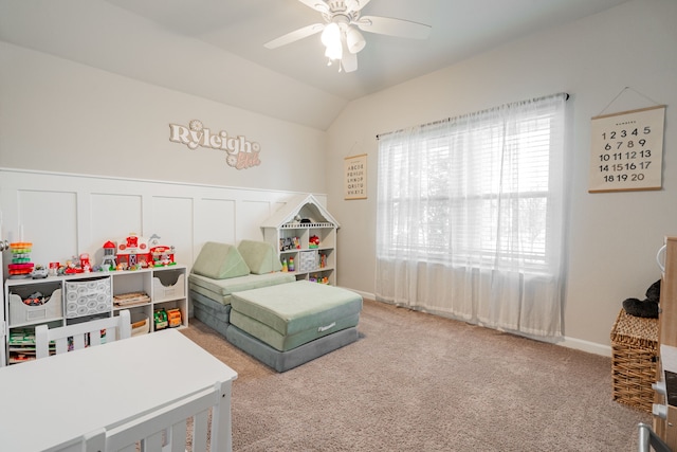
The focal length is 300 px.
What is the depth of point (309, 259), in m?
4.133
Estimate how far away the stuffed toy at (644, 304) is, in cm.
209.3
